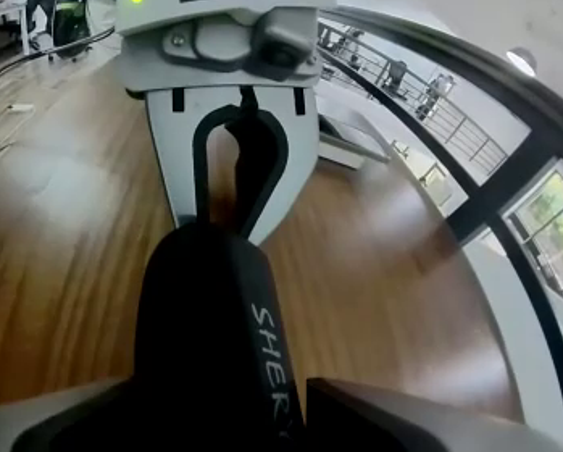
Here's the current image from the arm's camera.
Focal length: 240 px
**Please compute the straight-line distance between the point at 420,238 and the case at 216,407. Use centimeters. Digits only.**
33.4

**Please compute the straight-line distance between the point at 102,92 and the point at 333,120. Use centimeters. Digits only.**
34.7

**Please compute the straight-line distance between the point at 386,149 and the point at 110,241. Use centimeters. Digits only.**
54.8

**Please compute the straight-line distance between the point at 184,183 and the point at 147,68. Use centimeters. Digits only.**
6.5

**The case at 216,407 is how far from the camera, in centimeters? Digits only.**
7.4

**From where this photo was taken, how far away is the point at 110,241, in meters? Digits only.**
0.134

